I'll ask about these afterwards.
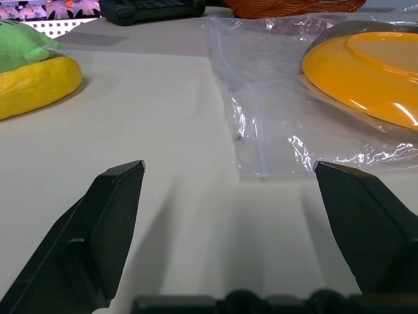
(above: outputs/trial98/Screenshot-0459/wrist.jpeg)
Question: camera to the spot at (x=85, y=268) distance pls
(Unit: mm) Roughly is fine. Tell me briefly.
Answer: 61 mm from the camera.

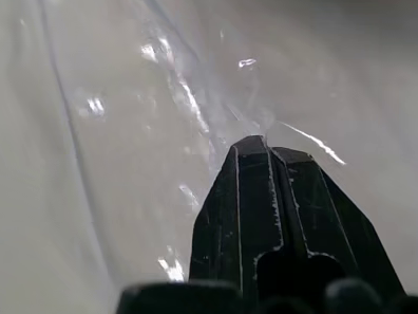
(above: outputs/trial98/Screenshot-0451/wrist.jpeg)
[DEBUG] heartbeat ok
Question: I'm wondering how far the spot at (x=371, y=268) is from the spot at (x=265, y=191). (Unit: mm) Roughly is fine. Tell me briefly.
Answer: Approximately 21 mm.

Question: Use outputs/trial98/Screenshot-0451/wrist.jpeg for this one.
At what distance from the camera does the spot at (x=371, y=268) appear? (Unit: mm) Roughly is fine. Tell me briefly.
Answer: Roughly 60 mm from the viewpoint.

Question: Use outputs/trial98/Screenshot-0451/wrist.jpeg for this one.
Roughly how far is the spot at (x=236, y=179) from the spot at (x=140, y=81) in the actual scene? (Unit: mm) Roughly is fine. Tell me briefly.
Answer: Roughly 94 mm in a straight line.

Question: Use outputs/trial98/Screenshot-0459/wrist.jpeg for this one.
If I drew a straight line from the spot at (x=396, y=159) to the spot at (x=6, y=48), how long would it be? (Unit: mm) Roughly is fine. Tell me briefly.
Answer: About 347 mm apart.

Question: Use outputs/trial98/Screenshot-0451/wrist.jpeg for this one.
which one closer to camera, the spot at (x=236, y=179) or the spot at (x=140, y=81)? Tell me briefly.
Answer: Should be the spot at (x=236, y=179).

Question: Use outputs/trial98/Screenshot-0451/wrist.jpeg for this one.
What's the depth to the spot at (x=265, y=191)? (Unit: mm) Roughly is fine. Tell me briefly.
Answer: Close to 72 mm.

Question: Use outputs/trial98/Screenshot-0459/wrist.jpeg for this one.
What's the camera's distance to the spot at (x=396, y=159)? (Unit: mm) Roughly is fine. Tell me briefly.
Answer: Looks like 161 mm.

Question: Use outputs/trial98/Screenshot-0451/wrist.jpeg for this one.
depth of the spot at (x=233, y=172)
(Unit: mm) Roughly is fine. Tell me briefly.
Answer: Close to 79 mm.

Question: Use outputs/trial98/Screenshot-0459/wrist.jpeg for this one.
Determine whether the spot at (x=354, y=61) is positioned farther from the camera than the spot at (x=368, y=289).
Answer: Yes.

